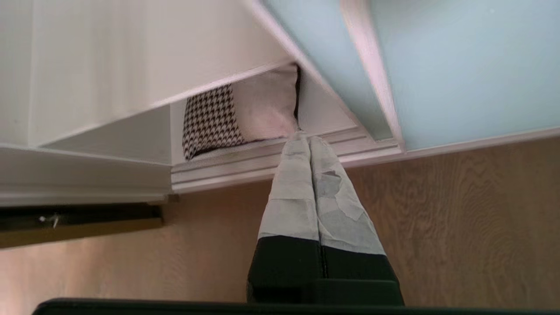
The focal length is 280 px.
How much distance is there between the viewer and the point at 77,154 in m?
0.763

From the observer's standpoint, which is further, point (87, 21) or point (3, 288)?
point (3, 288)

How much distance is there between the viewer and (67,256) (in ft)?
4.446

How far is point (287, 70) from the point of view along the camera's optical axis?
0.783 meters

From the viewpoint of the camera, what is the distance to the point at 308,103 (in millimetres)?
860

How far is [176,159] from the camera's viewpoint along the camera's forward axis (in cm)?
105.6

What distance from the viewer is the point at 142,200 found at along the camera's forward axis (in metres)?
1.059

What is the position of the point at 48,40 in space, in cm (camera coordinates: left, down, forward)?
(55.6, -27.8, 66.1)

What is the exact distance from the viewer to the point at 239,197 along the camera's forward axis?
101.7cm

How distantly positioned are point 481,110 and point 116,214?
3.684ft

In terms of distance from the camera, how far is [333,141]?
0.828 m

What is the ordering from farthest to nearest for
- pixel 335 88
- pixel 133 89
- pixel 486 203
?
pixel 486 203 > pixel 133 89 > pixel 335 88

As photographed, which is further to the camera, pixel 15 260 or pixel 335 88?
pixel 15 260

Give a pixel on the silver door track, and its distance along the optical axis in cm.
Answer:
(263,161), 91.8 cm

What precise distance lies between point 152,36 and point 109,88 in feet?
0.456

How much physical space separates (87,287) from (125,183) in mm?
738

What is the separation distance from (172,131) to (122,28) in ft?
1.836

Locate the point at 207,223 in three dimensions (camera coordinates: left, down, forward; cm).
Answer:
(28.1, 24.7, 105.6)
